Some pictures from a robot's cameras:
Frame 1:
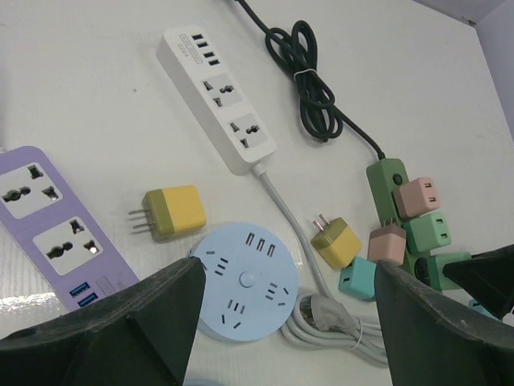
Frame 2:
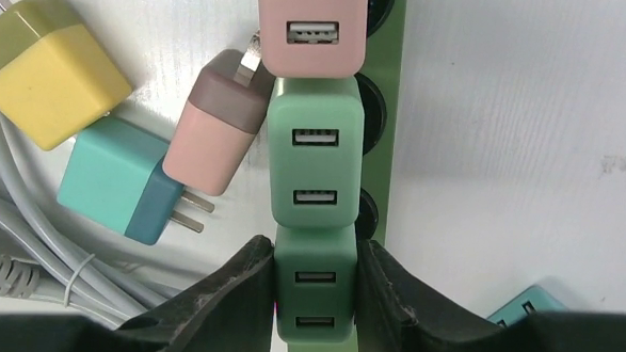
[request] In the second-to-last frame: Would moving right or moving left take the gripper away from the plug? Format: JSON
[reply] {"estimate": "left"}
